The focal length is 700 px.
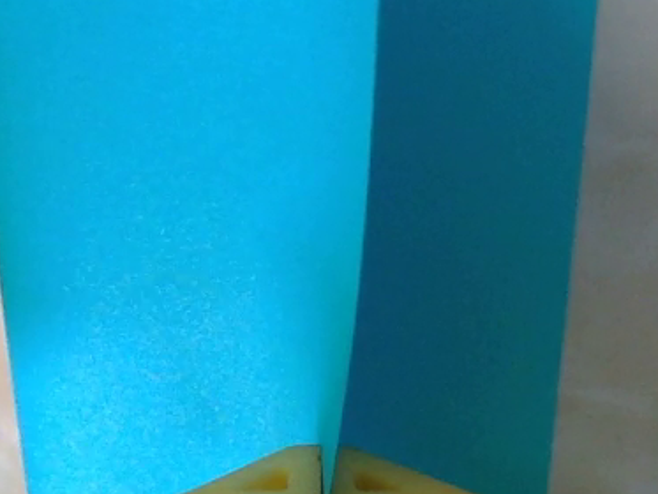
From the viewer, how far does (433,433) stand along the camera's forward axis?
8.7cm

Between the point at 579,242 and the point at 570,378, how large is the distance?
17 mm

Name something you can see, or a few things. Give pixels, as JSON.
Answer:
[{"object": "paper", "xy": [191, 143]}]

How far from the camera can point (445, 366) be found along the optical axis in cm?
8.4

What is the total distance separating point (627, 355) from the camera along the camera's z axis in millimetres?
79

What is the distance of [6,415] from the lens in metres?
0.20

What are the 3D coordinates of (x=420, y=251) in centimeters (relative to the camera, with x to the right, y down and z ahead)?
(1.0, 0.0, 8.0)

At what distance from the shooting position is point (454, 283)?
8.1cm

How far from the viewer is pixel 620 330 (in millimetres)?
79

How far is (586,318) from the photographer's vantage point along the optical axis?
0.08 m

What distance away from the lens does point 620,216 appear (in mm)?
76

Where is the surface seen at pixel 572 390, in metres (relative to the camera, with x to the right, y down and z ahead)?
(0.029, 0.017, 0.084)

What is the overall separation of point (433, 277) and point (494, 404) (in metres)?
0.02

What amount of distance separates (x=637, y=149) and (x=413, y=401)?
0.04m
